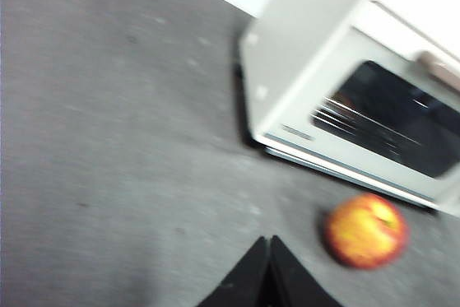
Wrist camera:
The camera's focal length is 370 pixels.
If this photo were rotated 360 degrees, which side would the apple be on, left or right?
right
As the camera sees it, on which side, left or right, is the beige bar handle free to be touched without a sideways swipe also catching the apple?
right
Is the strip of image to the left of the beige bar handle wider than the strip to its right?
yes
